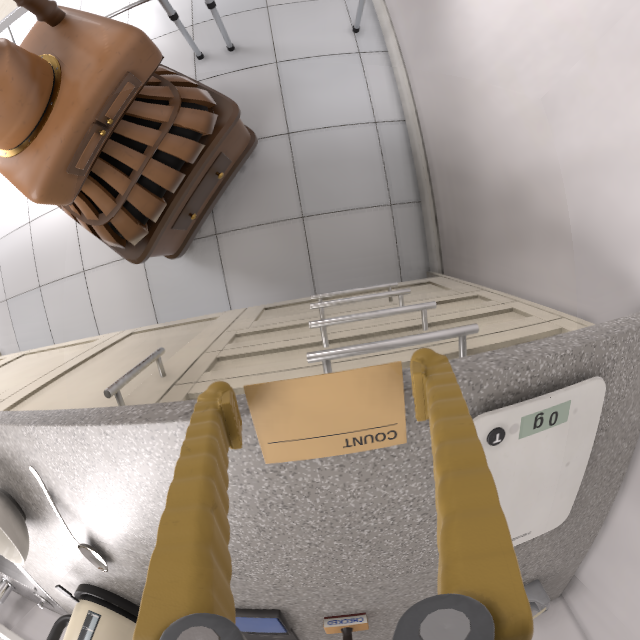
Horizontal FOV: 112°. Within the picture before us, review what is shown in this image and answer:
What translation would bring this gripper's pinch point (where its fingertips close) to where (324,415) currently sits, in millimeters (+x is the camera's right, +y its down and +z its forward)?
(1, 21, 17)

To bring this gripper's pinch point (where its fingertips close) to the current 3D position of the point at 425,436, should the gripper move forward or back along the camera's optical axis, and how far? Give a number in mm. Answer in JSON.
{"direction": "forward", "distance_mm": 27}

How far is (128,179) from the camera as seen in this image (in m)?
0.601

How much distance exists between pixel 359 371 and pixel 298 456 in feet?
0.296

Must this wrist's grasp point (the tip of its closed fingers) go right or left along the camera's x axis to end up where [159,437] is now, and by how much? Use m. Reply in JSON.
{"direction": "left", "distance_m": 0.144}

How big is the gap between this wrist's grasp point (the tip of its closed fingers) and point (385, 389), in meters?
0.048

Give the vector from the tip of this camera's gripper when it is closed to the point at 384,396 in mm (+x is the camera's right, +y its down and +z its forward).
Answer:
(46, 6, 14)

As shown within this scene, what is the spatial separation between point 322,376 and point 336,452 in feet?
0.231

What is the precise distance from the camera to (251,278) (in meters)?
1.126

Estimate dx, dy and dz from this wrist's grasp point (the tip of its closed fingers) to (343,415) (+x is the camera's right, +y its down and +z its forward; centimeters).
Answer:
(1.5, 2.2, 1.8)

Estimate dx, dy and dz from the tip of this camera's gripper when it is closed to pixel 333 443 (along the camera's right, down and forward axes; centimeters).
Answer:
(0.8, 4.8, 2.4)

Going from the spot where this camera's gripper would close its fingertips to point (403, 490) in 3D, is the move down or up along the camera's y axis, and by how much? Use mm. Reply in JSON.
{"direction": "down", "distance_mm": 106}

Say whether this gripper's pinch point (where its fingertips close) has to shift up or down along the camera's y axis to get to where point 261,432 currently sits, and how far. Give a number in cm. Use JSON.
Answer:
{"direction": "down", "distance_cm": 3.8}

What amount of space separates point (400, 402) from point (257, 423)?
4.46 inches

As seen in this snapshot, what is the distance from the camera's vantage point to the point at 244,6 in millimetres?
857

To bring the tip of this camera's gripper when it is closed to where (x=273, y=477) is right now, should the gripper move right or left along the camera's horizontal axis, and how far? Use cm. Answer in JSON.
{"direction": "left", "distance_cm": 4.4}

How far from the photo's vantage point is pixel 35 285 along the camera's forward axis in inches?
43.47

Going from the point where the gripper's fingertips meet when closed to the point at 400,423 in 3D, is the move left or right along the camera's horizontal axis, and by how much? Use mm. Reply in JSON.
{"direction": "right", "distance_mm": 62}

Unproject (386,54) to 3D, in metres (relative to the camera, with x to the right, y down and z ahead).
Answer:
(0.250, -0.998, 0.928)

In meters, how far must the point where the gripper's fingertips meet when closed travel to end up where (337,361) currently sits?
0.210
